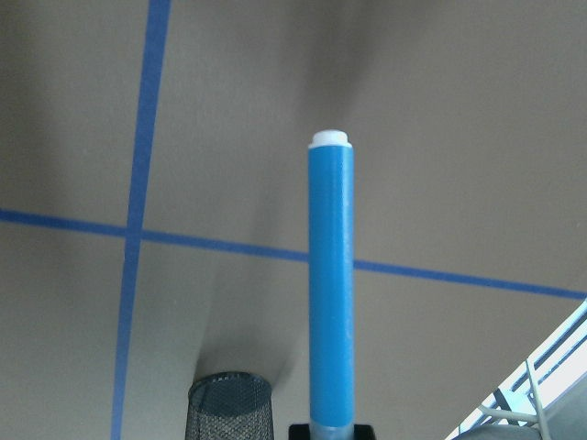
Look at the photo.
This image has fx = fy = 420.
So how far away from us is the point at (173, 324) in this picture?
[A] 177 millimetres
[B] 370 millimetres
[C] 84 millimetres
B
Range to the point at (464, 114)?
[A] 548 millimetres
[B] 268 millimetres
B
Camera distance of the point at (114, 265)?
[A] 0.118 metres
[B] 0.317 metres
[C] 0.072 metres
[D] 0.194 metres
B
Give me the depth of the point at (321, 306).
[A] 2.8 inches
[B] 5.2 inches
B
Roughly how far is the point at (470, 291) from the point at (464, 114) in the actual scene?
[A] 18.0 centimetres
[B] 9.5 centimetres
A
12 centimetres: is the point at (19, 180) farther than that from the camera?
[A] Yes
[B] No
A
